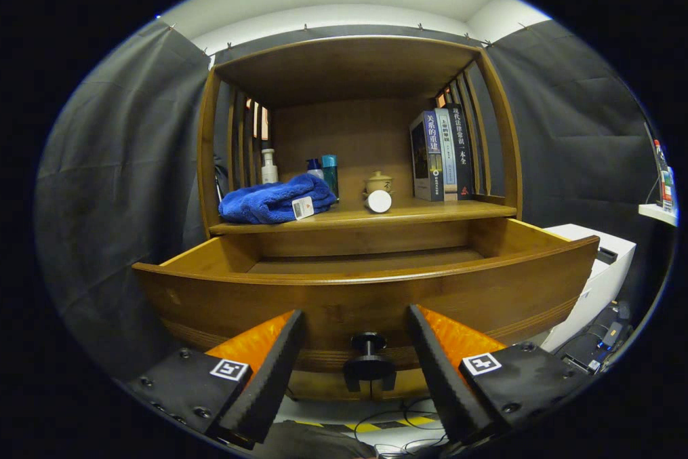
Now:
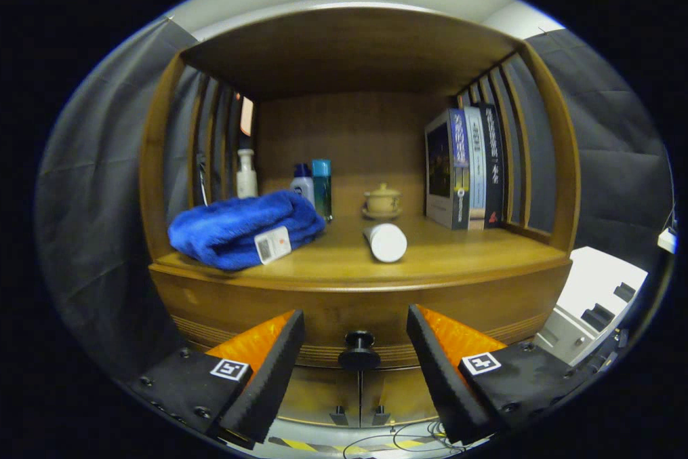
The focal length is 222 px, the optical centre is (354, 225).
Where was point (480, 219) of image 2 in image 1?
[453, 192]
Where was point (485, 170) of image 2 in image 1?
[454, 155]
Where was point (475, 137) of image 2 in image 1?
[445, 131]
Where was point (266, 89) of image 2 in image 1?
[279, 99]
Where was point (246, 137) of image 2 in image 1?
[264, 140]
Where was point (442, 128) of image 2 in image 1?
[420, 126]
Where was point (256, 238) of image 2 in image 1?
[293, 201]
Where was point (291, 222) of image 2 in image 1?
[314, 194]
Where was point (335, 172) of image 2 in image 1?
[339, 164]
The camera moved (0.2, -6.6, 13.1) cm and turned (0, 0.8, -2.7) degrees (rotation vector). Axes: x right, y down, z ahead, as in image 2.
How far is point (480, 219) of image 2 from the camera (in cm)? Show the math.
Match in image 1: (453, 192)
Lens distortion: too large to triangulate
Depth by eye ≈ 36.7 cm
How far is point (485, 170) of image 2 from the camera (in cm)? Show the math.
Match in image 1: (454, 155)
Lens distortion: too large to triangulate
Depth by eye ≈ 34.4 cm
